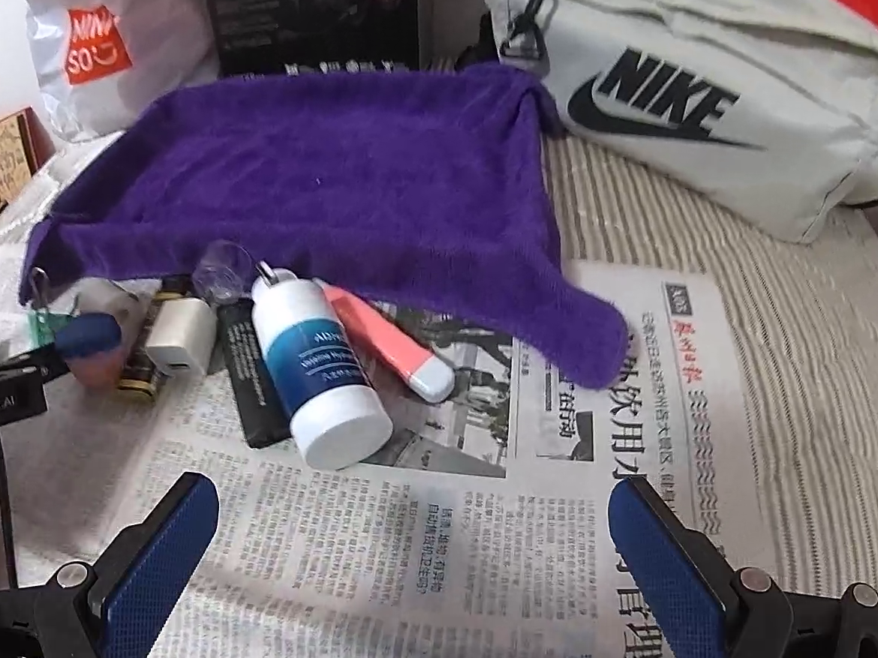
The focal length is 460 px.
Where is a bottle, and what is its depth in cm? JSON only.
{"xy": [339, 419], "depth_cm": 15.2}
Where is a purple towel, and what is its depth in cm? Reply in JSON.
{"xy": [402, 188], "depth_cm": 27.4}
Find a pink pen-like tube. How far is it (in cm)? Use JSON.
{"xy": [414, 365], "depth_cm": 19.1}
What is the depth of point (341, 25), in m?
0.345
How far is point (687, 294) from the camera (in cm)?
20.9
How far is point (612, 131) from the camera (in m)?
0.284
